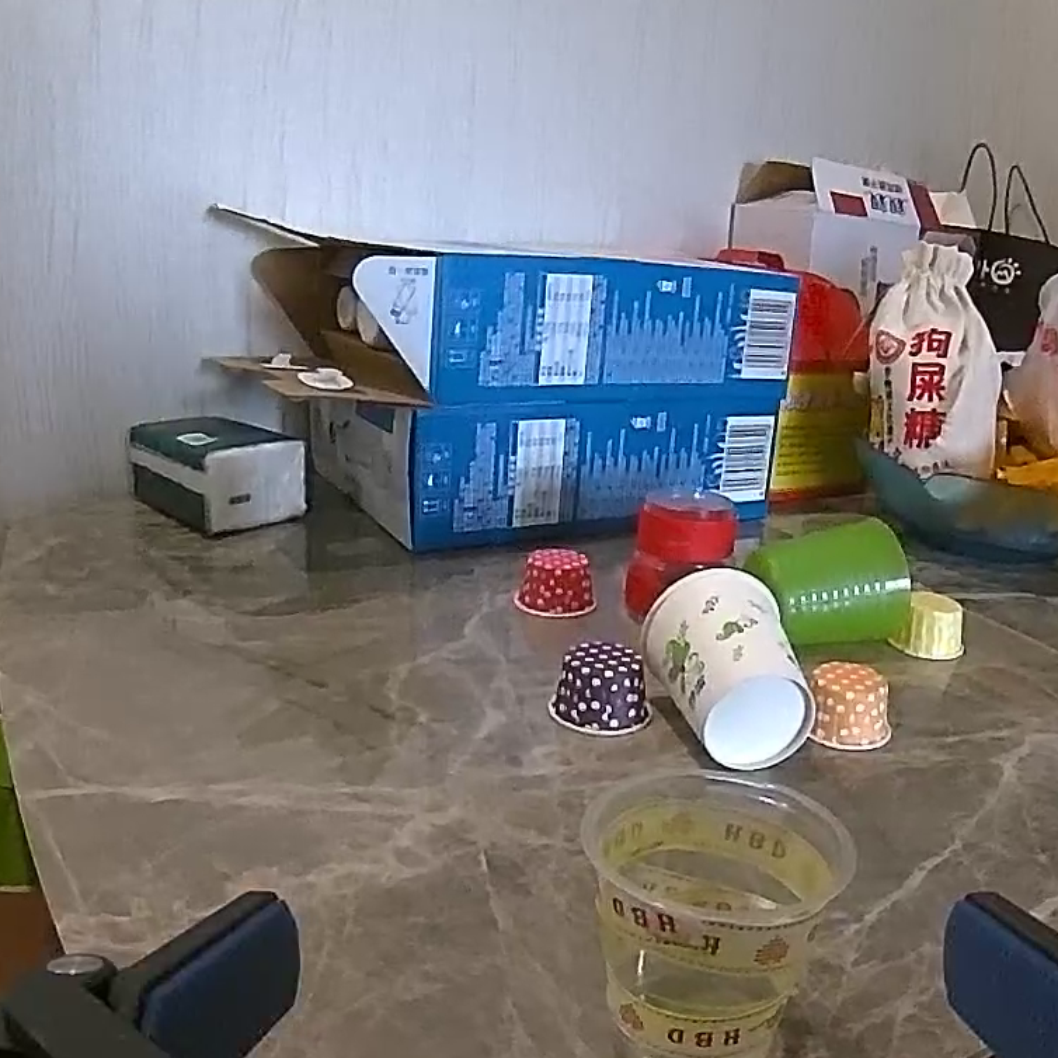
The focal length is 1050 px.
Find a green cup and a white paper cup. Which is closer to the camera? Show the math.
Green cup: pixel (841, 584), depth ≈ 58.0 cm
White paper cup: pixel (716, 647), depth ≈ 46.5 cm
Depths: 46.5 < 58.0
Closer: white paper cup
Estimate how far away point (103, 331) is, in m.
0.745
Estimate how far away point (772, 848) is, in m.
0.301
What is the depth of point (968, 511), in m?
0.747
